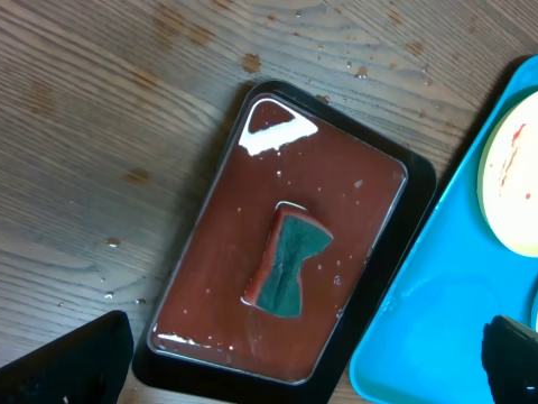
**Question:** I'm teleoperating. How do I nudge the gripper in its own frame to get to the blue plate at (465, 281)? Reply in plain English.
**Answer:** Measured from the fingertips in the gripper frame, the blue plate at (465, 281) lies 178 millimeters to the right, 189 millimeters down and 262 millimeters forward.

